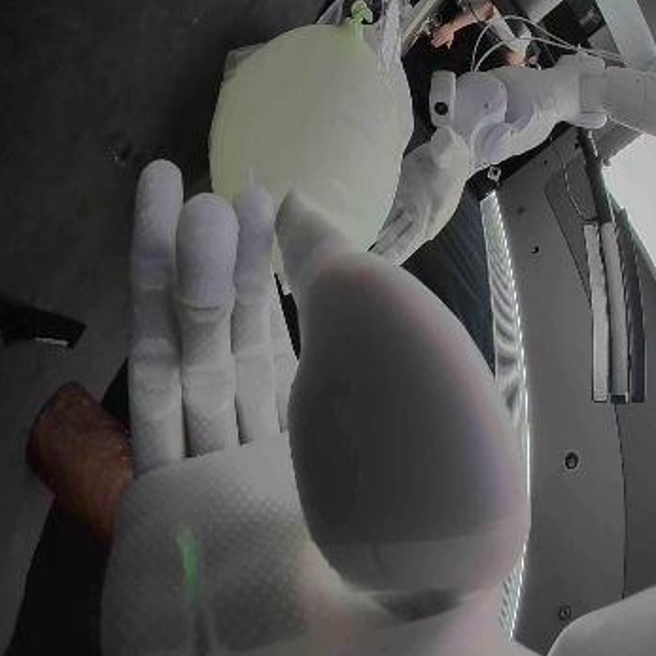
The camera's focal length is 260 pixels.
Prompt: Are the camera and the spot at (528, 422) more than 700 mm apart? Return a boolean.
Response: True

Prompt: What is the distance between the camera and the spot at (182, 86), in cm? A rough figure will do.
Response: 11 cm.

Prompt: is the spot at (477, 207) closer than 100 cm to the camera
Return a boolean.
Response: False

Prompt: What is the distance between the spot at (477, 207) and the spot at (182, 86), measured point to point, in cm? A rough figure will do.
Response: 272 cm.

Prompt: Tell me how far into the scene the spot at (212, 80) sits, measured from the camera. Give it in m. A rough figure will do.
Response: 0.13 m.

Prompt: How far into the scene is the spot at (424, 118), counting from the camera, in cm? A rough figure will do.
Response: 190 cm.

